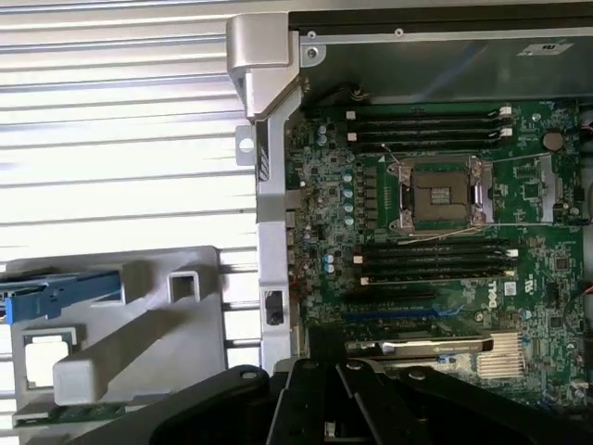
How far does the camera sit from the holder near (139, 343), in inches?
12.7
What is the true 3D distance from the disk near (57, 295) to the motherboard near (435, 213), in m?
0.327
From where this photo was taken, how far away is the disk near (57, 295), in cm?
25.2
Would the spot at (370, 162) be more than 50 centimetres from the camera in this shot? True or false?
false
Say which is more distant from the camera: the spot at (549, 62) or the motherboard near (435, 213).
motherboard near (435, 213)
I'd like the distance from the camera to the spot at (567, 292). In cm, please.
36.2
